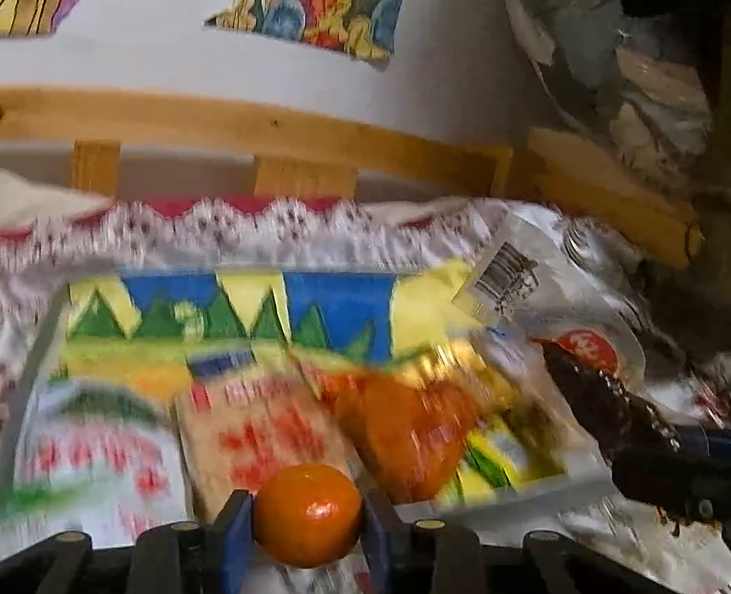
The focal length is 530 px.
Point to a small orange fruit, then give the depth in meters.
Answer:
(307, 514), 0.120 meters

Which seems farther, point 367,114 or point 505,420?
point 367,114

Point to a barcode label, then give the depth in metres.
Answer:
(528, 282), 0.443 metres

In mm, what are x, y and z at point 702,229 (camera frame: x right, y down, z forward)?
(259, -61, 342)

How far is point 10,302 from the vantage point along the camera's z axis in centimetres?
35.1

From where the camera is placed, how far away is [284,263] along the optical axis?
44.8 cm

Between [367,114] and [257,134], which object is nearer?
[257,134]

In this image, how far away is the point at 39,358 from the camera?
272 millimetres

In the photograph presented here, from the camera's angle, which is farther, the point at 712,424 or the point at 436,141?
the point at 436,141

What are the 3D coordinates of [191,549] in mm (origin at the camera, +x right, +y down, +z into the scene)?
(-34, 49, 91)

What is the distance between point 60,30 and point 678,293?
60.9 centimetres

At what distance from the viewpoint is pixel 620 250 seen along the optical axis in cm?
48.4

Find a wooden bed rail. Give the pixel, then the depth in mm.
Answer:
[162,120], 457 mm

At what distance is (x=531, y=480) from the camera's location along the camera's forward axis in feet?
0.856

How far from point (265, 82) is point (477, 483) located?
48.6cm

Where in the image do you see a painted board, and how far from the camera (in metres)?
(233, 311), 0.387 metres

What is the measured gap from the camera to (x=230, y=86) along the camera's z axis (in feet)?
1.768

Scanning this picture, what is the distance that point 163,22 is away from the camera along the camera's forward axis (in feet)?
1.564

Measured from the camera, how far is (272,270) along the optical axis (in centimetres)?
41.4

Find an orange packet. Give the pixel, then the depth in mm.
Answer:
(406, 431), 238 mm

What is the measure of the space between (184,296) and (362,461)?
0.705 feet

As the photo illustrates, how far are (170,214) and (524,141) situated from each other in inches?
22.08
